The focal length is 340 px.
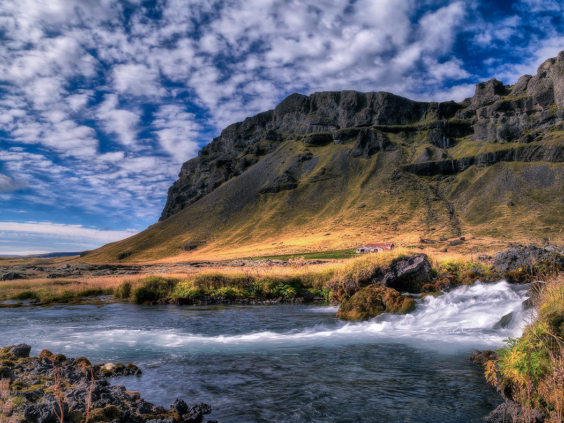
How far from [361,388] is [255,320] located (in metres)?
12.7

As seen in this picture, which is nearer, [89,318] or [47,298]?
[89,318]

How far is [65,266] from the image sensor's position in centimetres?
7066

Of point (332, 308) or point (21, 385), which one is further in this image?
point (332, 308)

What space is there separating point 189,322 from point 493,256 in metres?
37.2

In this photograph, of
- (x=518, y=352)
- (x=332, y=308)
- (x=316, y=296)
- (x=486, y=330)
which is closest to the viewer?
(x=518, y=352)

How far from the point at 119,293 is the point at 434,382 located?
3264 cm

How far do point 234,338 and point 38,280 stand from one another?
37.7m

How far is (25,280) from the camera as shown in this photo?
44497 mm

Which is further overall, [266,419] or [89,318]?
[89,318]

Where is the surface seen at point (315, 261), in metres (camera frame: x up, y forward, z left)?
(-9.06, 60.95, -6.15)

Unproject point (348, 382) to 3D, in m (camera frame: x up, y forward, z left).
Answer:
(-5.70, 11.16, -2.21)

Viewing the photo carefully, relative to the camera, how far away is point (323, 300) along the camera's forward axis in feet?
102

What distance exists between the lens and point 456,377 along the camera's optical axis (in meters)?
11.3

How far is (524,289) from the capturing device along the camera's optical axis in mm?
22320

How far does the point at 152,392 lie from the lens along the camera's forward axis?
10268 millimetres

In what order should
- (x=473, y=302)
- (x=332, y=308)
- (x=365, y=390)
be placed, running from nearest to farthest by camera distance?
(x=365, y=390)
(x=473, y=302)
(x=332, y=308)

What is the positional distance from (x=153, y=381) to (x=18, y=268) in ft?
261

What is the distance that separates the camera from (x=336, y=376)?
38.5ft

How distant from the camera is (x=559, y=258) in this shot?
25.0 meters

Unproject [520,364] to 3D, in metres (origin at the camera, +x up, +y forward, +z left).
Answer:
(-3.39, 7.30, -5.26)

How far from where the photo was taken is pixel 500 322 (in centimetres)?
1788

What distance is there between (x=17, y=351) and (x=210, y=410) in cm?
831
